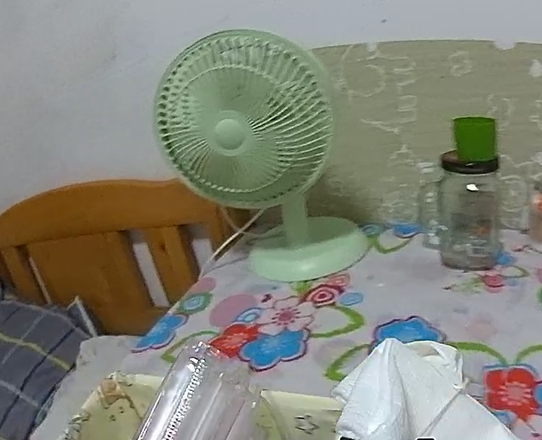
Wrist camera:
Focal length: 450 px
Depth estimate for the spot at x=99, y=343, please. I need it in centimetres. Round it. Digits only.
75
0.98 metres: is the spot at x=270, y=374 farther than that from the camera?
No
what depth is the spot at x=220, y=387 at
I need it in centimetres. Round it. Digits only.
12
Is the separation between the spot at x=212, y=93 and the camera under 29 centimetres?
No
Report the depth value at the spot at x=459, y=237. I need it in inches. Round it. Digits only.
20
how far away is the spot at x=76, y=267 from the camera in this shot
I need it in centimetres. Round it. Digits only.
102
